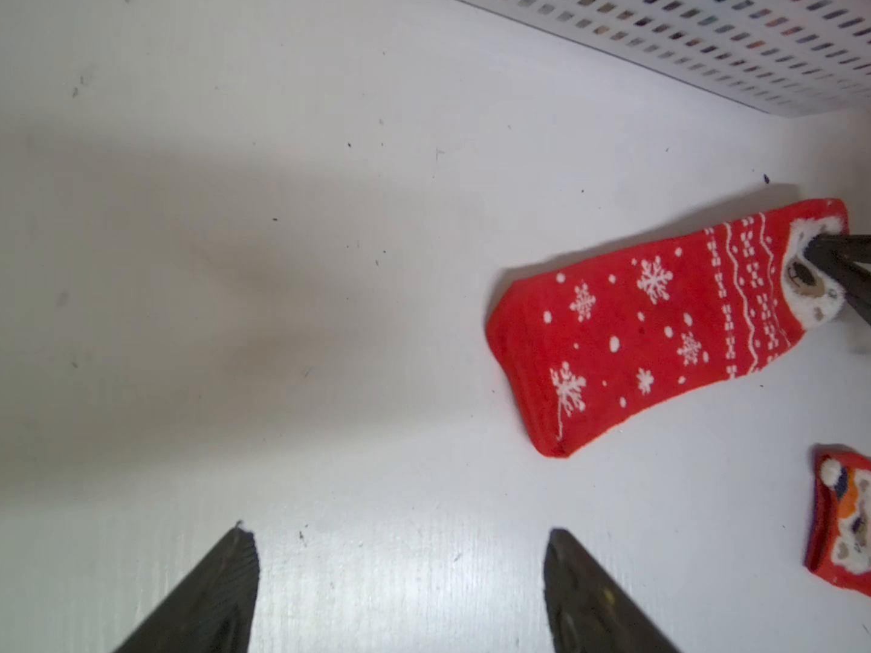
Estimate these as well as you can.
* **the white basket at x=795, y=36 vertical displacement from fingertip boresight, wrist camera (inches; use signs: + is down):** -4
* **the white basket depth from viewpoint (inches):** 7
* **the red sock at x=662, y=318 along-axis offset from the gripper tips (inches):** 5
* **side shift to align with the white basket (inches; count right as positive):** 7
* **the red sock at x=662, y=318 left or right of hand:** right
